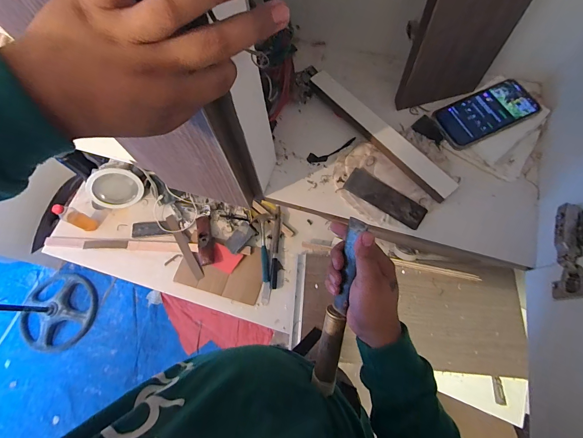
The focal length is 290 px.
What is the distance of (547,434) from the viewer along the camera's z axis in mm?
359

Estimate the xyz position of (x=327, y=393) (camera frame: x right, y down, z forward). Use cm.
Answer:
(4.9, 23.4, 39.6)

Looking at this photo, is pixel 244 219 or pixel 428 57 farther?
pixel 244 219

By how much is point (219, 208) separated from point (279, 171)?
68.8 cm

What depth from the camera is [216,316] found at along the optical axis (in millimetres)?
1853

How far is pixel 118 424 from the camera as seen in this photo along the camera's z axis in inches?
10.27

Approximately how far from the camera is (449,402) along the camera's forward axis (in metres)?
1.431

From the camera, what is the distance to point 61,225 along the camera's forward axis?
3.803 feet

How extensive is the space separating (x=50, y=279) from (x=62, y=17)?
2.388 meters

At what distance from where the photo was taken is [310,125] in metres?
0.542

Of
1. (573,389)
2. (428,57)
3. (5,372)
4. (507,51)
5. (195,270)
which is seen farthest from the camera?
(5,372)

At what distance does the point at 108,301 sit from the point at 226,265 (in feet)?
4.537

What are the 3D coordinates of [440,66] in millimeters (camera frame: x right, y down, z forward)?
(243, -247, 478)

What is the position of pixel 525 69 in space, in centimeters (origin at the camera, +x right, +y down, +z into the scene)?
(40.6, -25.9, 51.0)

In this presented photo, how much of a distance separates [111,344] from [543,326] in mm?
2187

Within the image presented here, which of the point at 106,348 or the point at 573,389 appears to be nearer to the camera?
the point at 573,389

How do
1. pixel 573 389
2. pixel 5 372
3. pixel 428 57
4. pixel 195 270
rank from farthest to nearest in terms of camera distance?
pixel 5 372 > pixel 195 270 > pixel 428 57 > pixel 573 389

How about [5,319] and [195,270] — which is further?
[5,319]

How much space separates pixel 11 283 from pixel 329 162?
2.484 m

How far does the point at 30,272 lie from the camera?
6.550 feet

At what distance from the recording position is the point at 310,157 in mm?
521

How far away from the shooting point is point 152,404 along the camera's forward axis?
0.293 meters

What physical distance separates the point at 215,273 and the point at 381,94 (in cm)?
81.3
